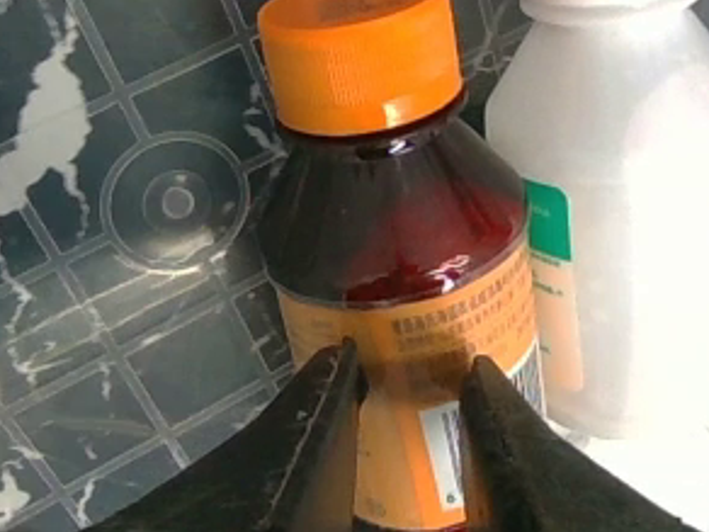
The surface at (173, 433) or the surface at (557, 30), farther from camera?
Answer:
the surface at (173, 433)
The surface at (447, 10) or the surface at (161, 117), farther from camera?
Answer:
the surface at (161, 117)
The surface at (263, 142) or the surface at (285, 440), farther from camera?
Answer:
the surface at (263, 142)
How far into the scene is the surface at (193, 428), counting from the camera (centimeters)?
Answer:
19.1 cm
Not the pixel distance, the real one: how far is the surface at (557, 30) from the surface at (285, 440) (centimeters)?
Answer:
7.8 cm
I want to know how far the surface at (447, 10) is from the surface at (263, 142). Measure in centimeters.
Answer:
4.8 cm
